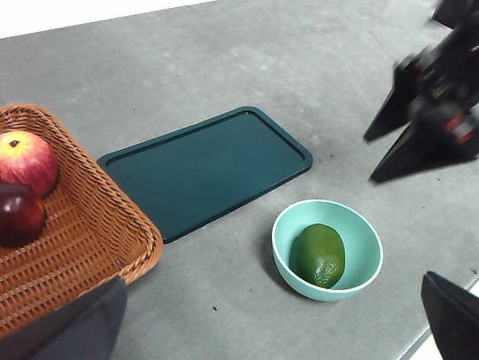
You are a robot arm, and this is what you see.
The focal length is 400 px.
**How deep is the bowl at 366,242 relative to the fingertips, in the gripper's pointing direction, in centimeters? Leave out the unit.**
29.8

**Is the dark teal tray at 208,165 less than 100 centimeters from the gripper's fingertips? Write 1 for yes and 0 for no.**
1

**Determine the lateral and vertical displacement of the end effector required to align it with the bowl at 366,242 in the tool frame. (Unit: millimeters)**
102 to the right, 144 down

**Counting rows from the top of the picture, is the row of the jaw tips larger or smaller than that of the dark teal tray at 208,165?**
larger

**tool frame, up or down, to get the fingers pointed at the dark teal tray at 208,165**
down

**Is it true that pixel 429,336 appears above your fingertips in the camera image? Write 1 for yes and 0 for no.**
0

